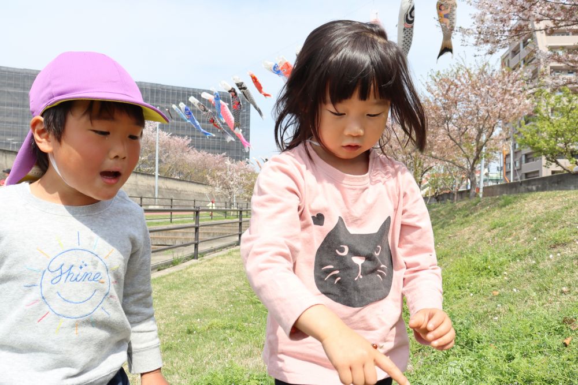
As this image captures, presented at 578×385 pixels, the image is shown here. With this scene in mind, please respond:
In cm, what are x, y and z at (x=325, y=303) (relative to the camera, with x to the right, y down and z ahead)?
(9, 29, 122)

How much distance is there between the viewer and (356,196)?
131cm

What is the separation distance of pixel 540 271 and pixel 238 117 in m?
13.9

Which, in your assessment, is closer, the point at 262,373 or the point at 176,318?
the point at 262,373

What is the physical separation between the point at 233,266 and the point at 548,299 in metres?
5.98

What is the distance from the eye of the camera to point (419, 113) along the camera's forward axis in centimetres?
150

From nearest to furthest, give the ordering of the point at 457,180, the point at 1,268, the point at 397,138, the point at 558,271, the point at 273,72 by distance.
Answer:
the point at 1,268, the point at 397,138, the point at 558,271, the point at 273,72, the point at 457,180

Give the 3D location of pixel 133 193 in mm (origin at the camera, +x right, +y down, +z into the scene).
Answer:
(-9259, 69, 28406)

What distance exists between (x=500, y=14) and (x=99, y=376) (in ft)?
34.5

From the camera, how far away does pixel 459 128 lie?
15727 mm

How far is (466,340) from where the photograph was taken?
329 cm

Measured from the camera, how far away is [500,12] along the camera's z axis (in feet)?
31.9

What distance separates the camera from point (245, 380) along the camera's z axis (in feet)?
9.68

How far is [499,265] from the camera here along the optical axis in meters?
5.45

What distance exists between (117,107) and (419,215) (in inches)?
37.5

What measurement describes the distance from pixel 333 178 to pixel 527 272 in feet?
14.0

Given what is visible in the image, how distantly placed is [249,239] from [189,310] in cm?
481

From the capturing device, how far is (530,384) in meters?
2.56

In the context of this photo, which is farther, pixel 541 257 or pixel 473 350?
pixel 541 257

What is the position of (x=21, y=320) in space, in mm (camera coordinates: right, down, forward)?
(-727, 347, 1295)

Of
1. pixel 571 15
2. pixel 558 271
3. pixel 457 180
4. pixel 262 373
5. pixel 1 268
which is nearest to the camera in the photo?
pixel 1 268

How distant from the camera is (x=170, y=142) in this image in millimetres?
47000

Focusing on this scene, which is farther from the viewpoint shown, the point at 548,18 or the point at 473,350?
the point at 548,18
